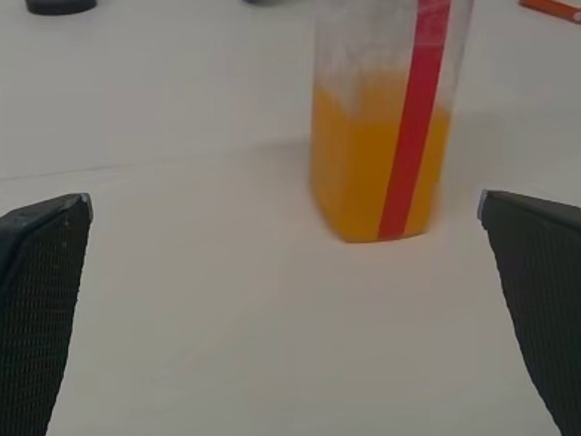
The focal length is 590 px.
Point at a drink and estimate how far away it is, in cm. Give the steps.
Position in the image: (372, 159)
Edge pixels: (316, 15), (468, 27)
Span in the image = √((468 - 316)² + (27 - 15)²) = 152 px
Real span ≈ 5.6 cm
Depth = focal length × real span / span in the image = 590 × 5.6 / 152 = 21.7 cm
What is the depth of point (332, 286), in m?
0.23
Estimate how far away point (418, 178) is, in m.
0.23
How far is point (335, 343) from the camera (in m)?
0.20
